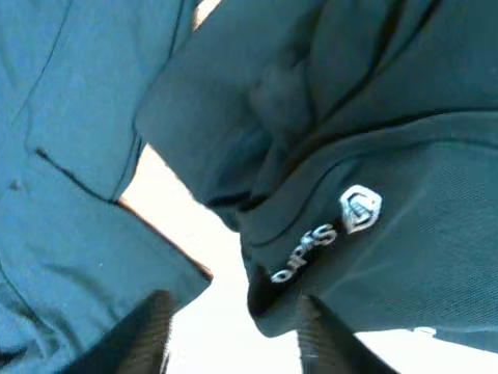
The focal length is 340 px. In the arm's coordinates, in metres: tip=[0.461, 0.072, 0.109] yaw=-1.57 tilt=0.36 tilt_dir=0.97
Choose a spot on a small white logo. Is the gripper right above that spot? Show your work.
Small white logo: at (358, 208)
Spot straight below the gripper: (268, 241)
Offset right in the image: about 0.033 m
Offset up in the image: about 0.017 m
Image right, in the arm's axes = (cos(yaw), sin(yaw)) = (cos(-1.57), sin(-1.57)) = (0.001, -1.000)
Image up, in the arm's axes = (-sin(yaw), cos(yaw)) = (1.000, 0.001)
Move = offset right * image right + offset up * image up = 0.033 * (0.001, -1.000) + 0.017 * (1.000, 0.001) = (0.017, -0.033) m
Target = tip + move = (0.461, 0.072) + (0.017, -0.033) = (0.478, 0.039) m
Length of the move = sqrt(0.017^2 + (-0.033)^2) = 0.037 m
Lined up (within 0.02 m)? 0.037 >= 0.02, so no
